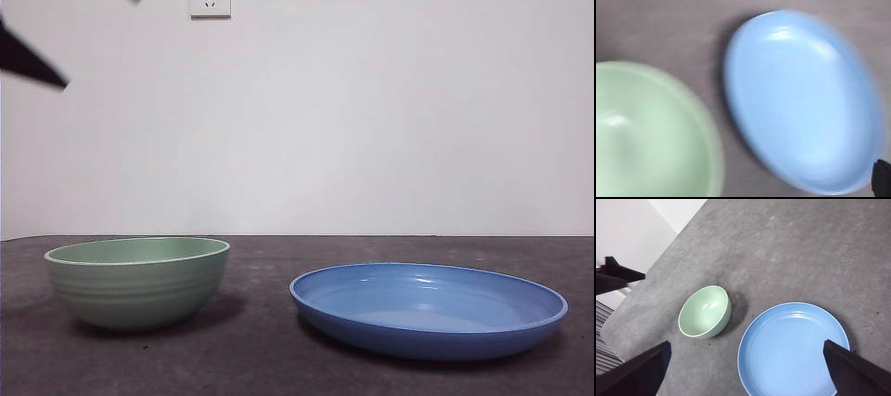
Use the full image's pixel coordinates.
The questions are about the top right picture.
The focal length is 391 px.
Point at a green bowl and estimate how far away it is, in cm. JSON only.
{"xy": [615, 166], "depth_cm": 30.9}
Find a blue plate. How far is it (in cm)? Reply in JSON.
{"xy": [802, 99], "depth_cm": 42.8}
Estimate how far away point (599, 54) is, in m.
0.339
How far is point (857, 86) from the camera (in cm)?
46.4
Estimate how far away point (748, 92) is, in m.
0.393
